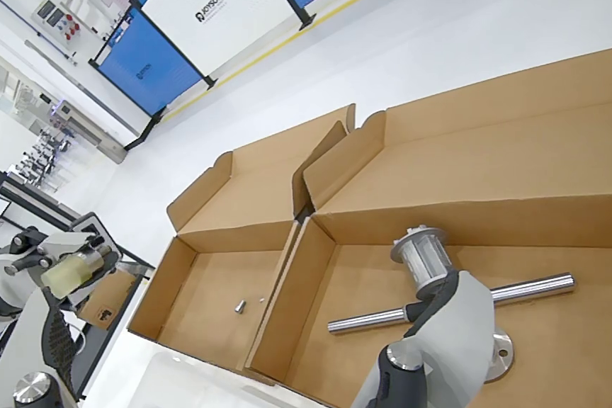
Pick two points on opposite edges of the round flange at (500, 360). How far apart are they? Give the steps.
Actual size ≈ 4.0 cm
Edge pixels: (498, 377), (506, 332)
Size in pixels = sqrt((506 - 498)^2 + (377 - 332)^2) = 46 px
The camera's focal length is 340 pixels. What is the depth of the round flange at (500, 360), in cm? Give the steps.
Distance from the camera = focal length * actual size / size in pixels = 340 * 4.0 / 46 = 29.6 cm
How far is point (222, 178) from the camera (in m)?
0.759
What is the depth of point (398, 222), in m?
0.385
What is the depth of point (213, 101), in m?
3.374
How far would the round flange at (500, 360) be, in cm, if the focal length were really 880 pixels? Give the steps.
Distance from the camera = focal length * actual size / size in pixels = 880 * 4.0 / 46 = 76.5 cm
